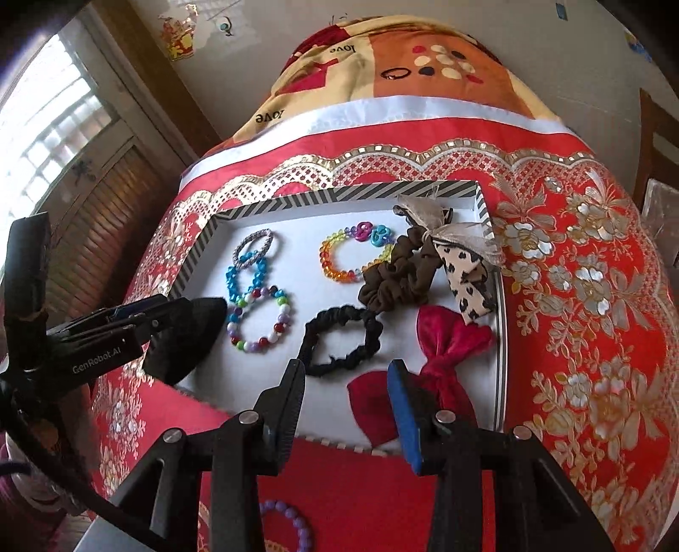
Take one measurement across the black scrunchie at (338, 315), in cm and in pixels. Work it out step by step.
Actual span ≈ 4.9 cm
Edge pixels: (332, 307), (346, 369)
Span in pixels = √((346 − 332)² + (369 − 307)²) = 64 px
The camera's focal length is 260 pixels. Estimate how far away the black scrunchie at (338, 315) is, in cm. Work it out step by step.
Depth = focal length × actual span ÷ span in pixels = 260 × 4.9 ÷ 64 = 19.9 cm
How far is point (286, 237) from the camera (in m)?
0.291
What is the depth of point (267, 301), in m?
0.252
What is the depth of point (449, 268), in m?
0.163
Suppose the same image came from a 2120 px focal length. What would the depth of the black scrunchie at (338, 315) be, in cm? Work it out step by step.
Depth = focal length × actual span ÷ span in pixels = 2120 × 4.9 ÷ 64 = 162.3 cm
